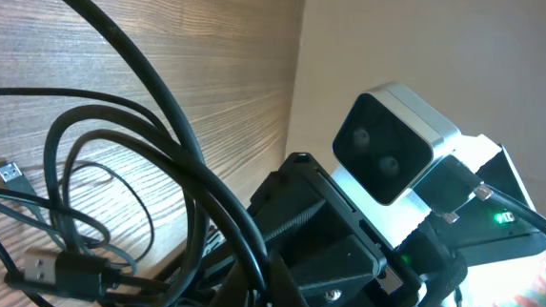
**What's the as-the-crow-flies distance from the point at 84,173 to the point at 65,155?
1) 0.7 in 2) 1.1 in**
2)

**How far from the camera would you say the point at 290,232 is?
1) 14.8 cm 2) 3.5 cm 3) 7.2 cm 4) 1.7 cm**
1)

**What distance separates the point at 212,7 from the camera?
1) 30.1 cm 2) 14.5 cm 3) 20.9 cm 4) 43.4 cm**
4)

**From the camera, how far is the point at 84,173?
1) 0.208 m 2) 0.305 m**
2)

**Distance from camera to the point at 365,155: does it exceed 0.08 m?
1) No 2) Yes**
2)

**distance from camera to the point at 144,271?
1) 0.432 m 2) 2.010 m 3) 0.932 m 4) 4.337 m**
1)

